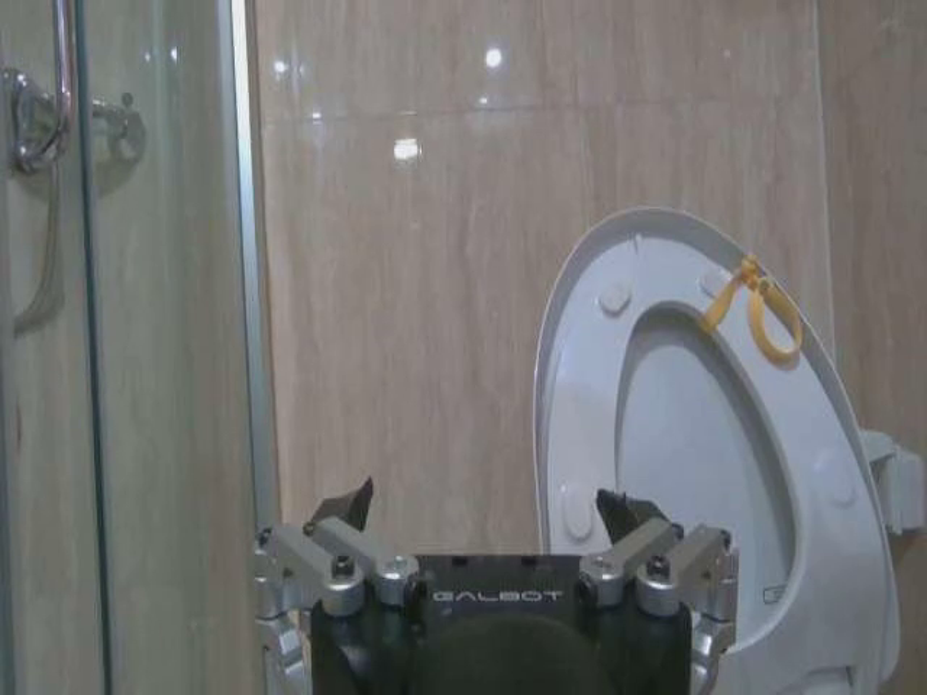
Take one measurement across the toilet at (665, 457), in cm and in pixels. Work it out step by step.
Physical span ≈ 37.1 cm
Endpoints: (536, 466), (860, 444)
Span in the image = √((860 − 536)² + (466 − 444)²) = 325 px
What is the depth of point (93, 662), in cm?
38.8
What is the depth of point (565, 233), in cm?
86.5
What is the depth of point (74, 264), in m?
0.417
